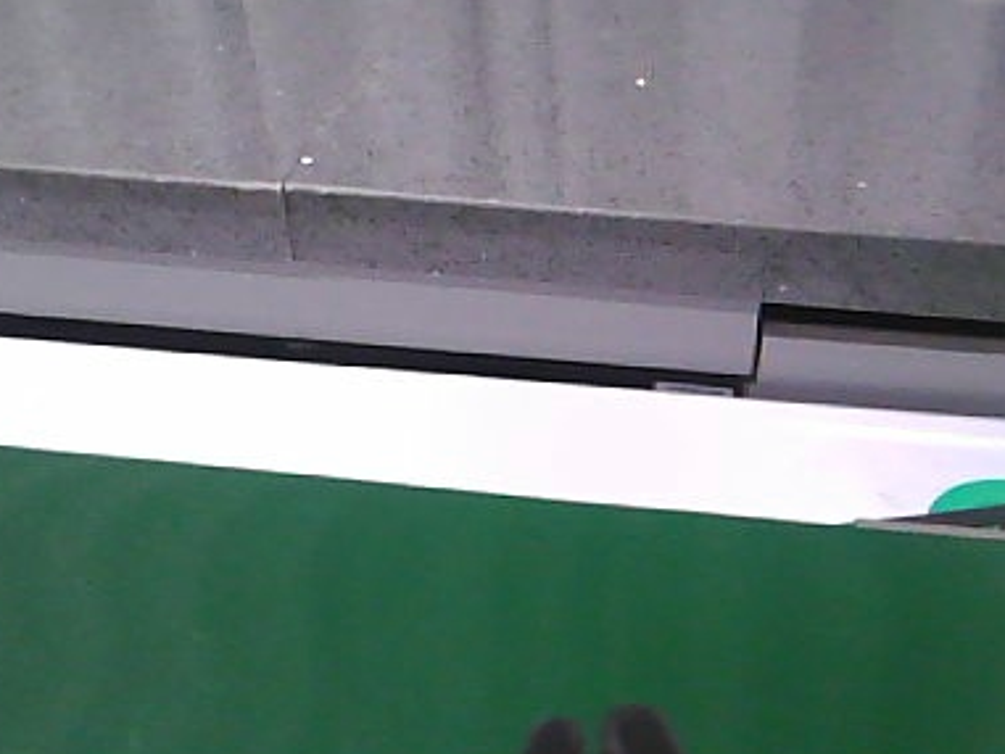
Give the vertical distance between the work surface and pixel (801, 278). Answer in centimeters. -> 7.0
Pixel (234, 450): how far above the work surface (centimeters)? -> 0.0
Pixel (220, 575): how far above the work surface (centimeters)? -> 6.8
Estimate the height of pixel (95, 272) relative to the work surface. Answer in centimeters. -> 3.7
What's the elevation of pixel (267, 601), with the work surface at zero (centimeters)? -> 6.8
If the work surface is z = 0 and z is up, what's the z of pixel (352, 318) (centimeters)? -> 2.1
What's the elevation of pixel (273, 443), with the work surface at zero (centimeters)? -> 0.0
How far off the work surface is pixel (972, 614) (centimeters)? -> 6.7
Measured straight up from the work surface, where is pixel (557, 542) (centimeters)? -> 6.8
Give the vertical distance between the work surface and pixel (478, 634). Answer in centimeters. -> 6.8
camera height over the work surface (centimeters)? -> 34.7
